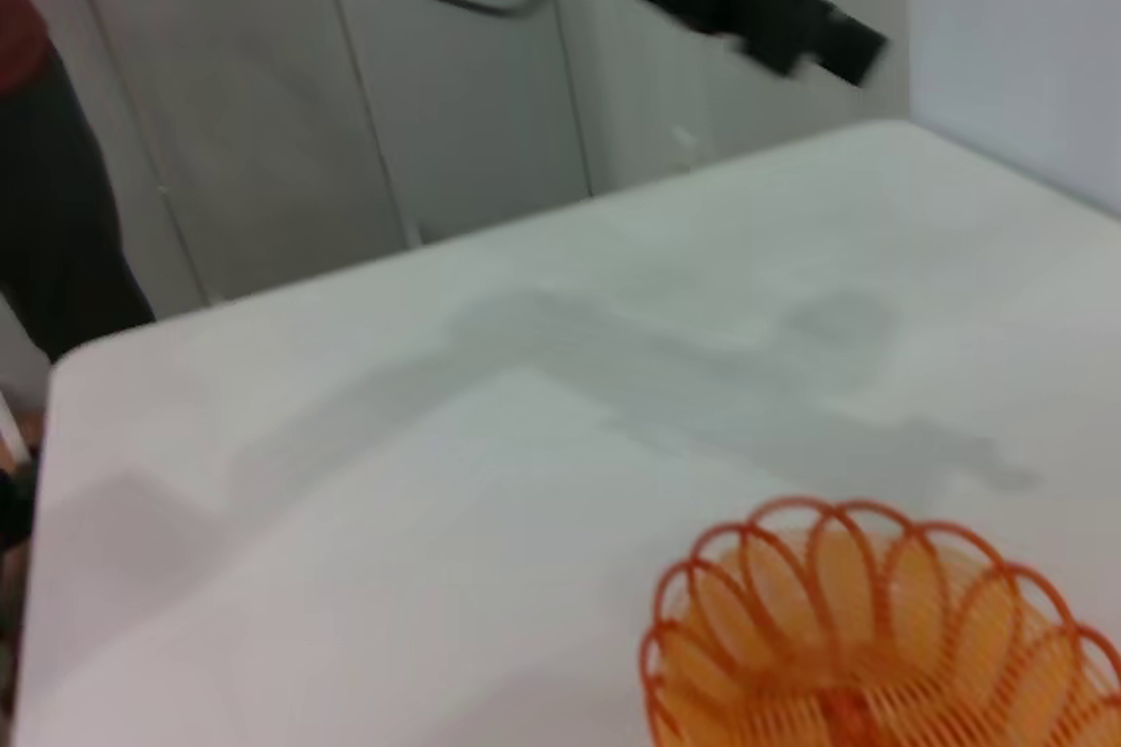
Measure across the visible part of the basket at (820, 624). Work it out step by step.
Physical span ≈ 13.2 cm
Edges: (653, 624), (1082, 624)
Span in the image = 1082 − 653 = 429 px
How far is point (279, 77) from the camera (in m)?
1.957
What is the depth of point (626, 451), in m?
0.565
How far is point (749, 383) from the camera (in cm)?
60.5
